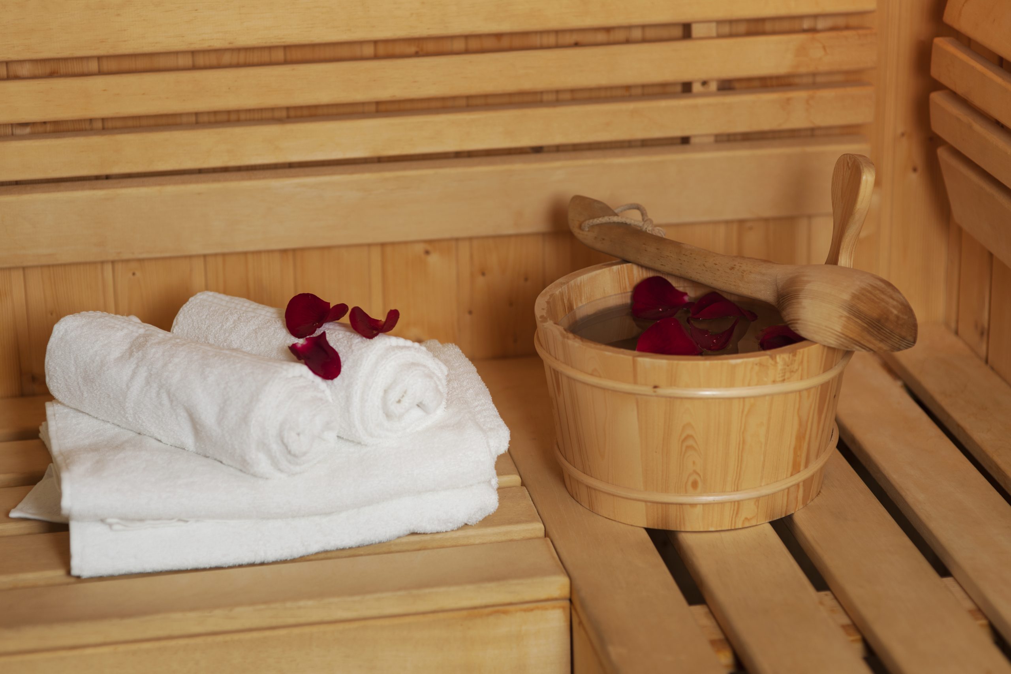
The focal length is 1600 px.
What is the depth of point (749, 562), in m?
1.298
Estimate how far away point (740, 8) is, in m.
1.596
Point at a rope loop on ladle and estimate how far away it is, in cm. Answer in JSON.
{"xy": [627, 220], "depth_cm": 151.5}
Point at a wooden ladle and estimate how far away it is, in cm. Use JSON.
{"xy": [777, 285], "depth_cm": 135.3}
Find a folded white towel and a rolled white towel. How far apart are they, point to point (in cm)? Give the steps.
Folded white towel: pixel (254, 536), depth ≈ 129.4 cm
Rolled white towel: pixel (191, 392), depth ≈ 129.5 cm
Gap in the image plane ≈ 12.7 cm
Depth gap = 129.5 - 129.4 = 0.1 cm
Total distance = √(gap in the image plane² + depth gap²) = √(12.7² + 0.1²) = 12.7 cm
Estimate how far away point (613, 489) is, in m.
1.342
